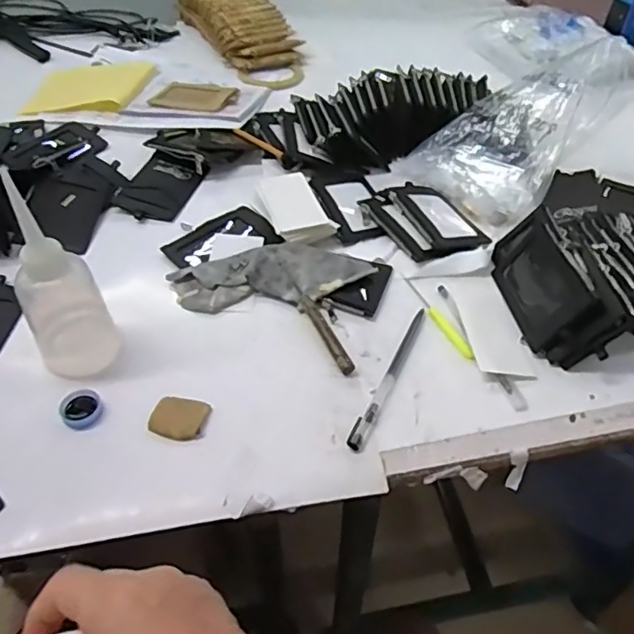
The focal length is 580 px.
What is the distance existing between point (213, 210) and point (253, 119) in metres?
0.175

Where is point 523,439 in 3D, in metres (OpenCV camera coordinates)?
(0.160, 0.095, 0.463)

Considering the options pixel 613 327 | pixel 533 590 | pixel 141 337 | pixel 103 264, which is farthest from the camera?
pixel 533 590

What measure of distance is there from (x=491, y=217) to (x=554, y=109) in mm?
129

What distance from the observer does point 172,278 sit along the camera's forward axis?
566mm

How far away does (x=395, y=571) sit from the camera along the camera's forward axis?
1154mm

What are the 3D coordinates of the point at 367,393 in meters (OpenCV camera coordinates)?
(0.041, 0.061, 0.484)

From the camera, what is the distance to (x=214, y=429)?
463 millimetres

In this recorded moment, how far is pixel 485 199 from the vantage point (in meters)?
0.631

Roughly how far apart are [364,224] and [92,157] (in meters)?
0.339

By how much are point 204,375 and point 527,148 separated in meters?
0.412

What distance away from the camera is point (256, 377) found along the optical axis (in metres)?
0.495

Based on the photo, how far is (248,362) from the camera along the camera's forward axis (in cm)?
50.6

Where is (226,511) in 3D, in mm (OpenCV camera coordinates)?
(-65, 137, 423)

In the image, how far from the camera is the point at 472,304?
1.827 ft

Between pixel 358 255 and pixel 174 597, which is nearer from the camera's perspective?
pixel 174 597

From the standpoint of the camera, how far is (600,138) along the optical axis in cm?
73.8

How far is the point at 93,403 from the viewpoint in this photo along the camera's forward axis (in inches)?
18.66

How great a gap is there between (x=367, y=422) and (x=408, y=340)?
96 mm

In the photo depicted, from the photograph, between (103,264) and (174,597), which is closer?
(174,597)

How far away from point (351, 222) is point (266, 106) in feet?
0.928

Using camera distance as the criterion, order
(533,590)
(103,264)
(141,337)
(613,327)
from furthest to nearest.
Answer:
(533,590) > (103,264) > (141,337) > (613,327)

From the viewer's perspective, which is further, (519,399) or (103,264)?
(103,264)
